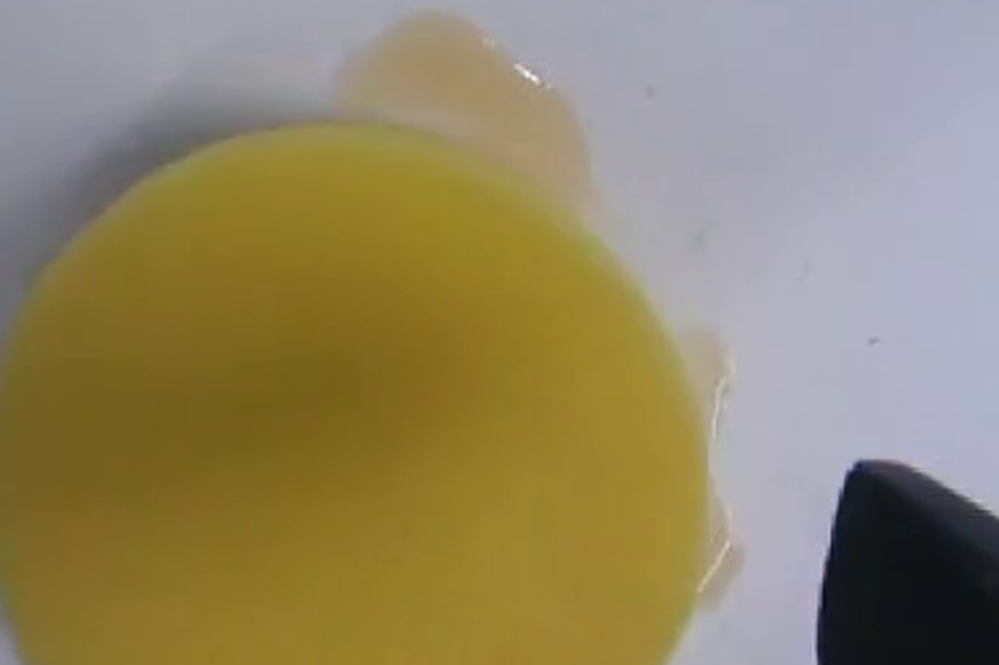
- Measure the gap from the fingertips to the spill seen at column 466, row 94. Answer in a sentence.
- Measured at the fingertips, my distance to the spill seen at column 466, row 94 is 9.8 cm.
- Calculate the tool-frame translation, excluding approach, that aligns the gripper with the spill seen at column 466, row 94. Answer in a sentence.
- Aligning the claw with the spill seen at column 466, row 94 in the gripper's own frame takes 1.6 cm right and 2.7 cm up.
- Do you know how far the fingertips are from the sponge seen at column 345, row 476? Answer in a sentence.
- Right now, the sponge seen at column 345, row 476 is 5.5 cm from the gripper tips.
